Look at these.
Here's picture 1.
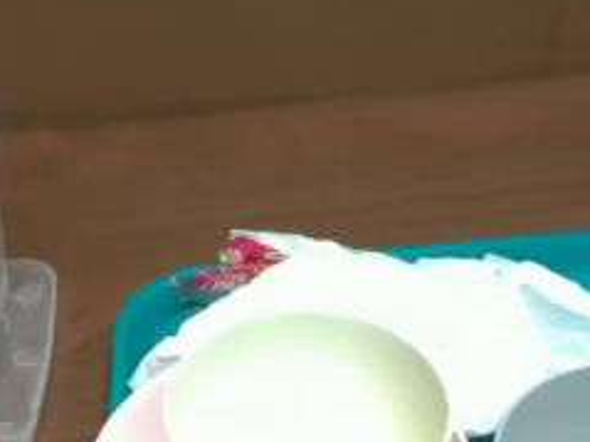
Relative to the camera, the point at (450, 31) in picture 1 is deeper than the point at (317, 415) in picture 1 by 39.1 cm.
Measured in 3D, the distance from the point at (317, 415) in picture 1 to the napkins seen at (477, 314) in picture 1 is 14.9 cm.
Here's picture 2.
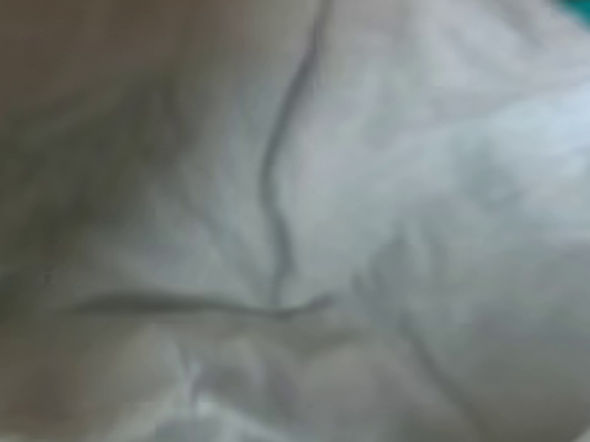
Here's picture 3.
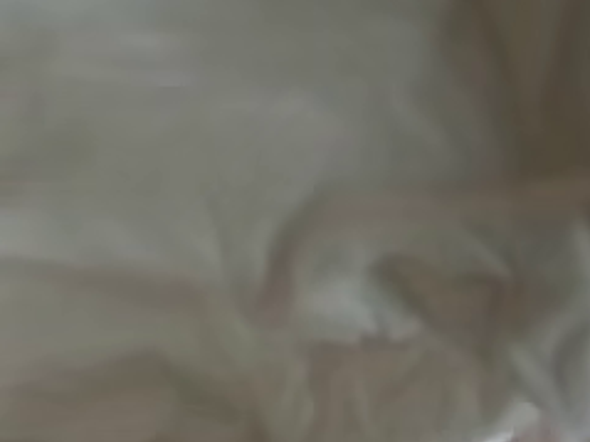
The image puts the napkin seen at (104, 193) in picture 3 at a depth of 24.2 cm.
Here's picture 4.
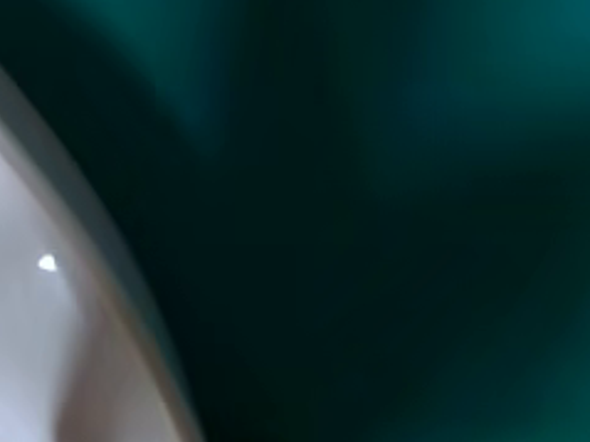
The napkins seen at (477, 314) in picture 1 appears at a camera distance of 36.3 cm.
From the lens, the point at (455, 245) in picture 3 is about 29.8 cm away.
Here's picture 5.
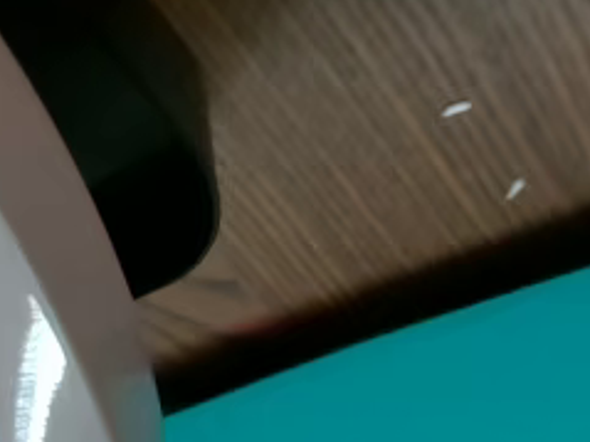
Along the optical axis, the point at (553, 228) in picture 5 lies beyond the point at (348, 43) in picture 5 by 3.1 cm.
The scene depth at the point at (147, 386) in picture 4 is 7.9 cm.
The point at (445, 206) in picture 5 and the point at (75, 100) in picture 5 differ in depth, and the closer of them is the point at (75, 100) in picture 5.
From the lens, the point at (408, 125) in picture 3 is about 29.1 cm away.
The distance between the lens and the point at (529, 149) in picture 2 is 10.3 cm.
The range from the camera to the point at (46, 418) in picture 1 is 33.4 cm.
